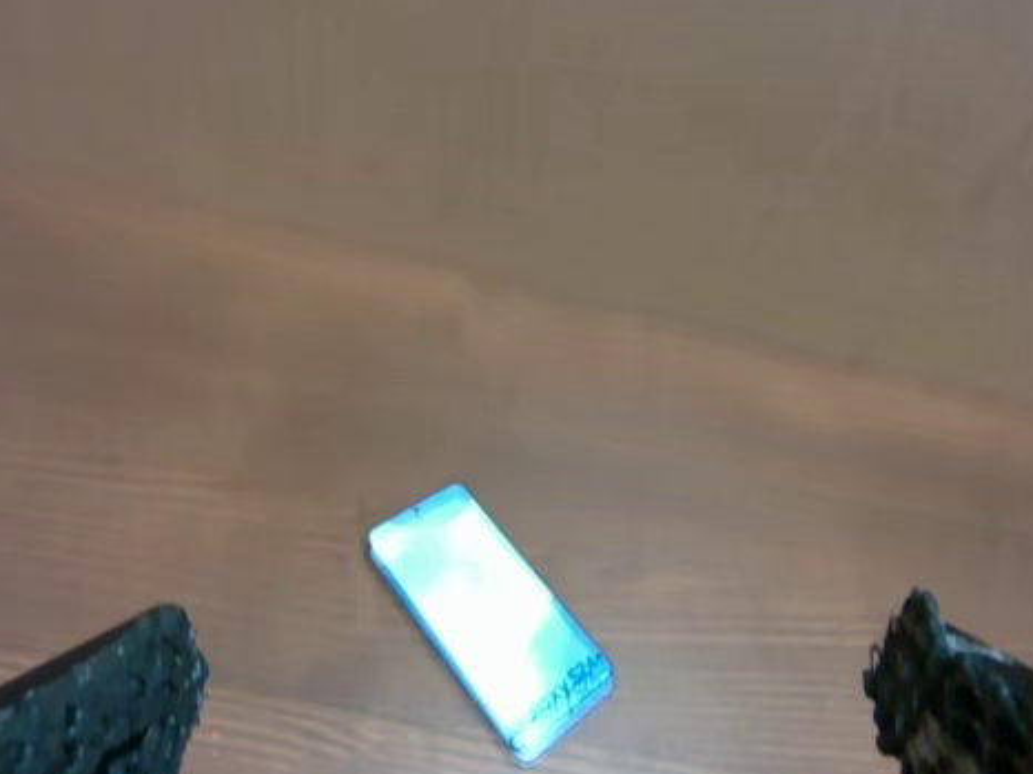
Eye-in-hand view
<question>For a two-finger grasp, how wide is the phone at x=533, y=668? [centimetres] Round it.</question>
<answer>7 cm.</answer>
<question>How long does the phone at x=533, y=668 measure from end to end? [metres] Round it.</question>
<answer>0.16 m.</answer>
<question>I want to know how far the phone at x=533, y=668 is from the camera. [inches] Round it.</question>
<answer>16 in.</answer>
